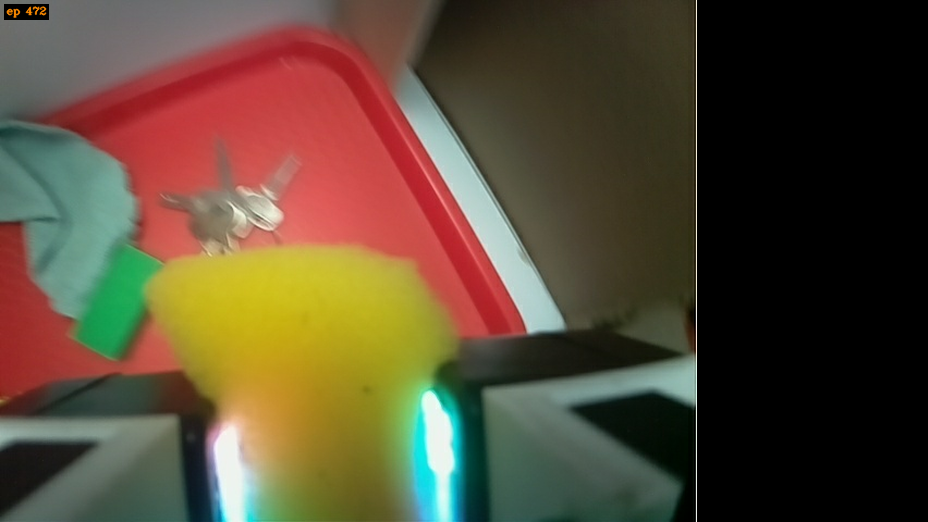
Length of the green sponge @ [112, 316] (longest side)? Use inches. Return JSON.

{"result_in": 2.5}

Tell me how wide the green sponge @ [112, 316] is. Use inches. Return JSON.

{"result_in": 1.4}

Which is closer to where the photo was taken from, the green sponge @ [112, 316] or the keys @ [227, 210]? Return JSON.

{"result": "green sponge"}

